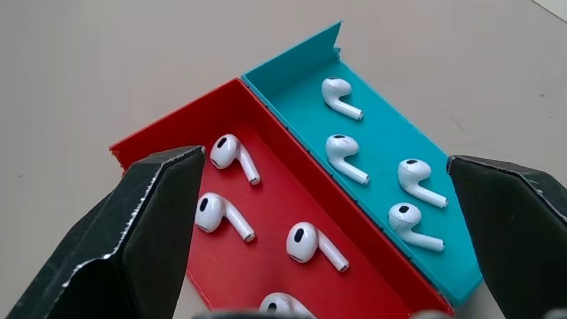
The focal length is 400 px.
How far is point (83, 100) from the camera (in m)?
0.229
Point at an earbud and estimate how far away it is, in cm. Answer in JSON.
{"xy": [228, 150], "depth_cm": 20.4}
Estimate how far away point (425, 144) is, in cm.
22.5
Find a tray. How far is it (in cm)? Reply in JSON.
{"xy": [232, 273], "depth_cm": 18.2}
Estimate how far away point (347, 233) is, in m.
0.192
